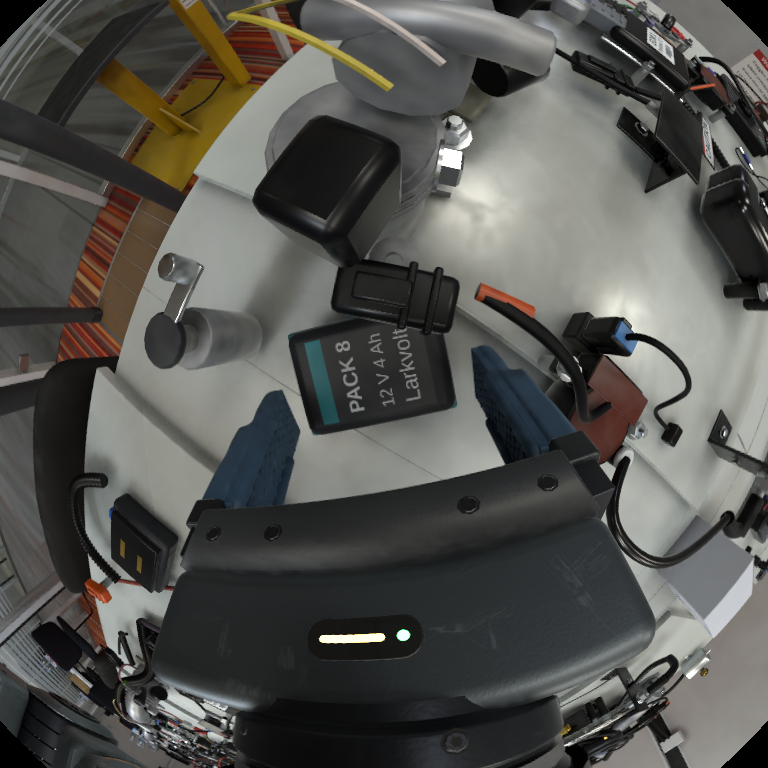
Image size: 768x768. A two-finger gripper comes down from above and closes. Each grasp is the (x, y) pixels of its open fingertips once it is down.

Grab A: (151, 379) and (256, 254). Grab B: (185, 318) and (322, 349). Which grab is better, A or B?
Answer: A

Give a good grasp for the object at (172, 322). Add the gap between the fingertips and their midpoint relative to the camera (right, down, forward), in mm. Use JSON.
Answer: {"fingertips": [[155, 304], [224, 326]], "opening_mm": 47, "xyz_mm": [-93, -33, 122]}

